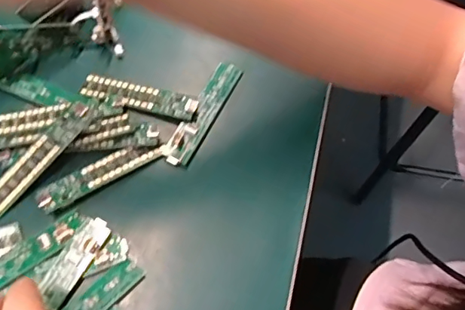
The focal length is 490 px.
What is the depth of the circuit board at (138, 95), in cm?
33.6
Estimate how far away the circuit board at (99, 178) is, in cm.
30.8
